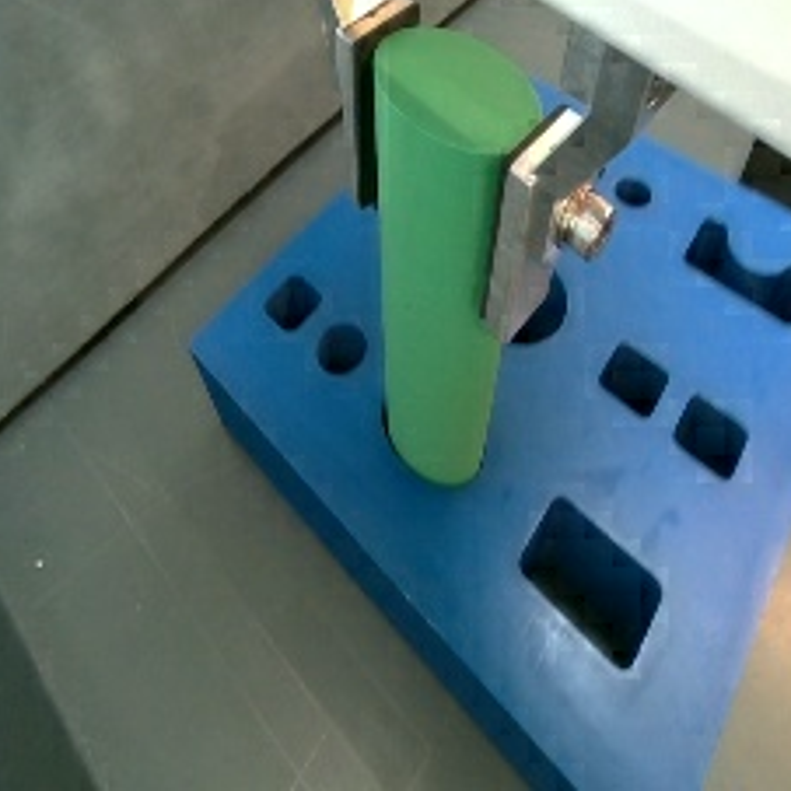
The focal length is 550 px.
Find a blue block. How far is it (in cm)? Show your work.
Pixel: (596, 596)
Edge pixels: (207, 327), (788, 534)
Size in the image = √((788 - 207)² + (534 - 327)²) = 617 px
Real size ≈ 24.1 cm
Depth = focal length × real size / size in the image = 550 × 24.1 / 617 = 21.5 cm
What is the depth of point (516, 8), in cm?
47.8
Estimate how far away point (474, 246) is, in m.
0.13
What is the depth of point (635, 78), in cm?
9.6
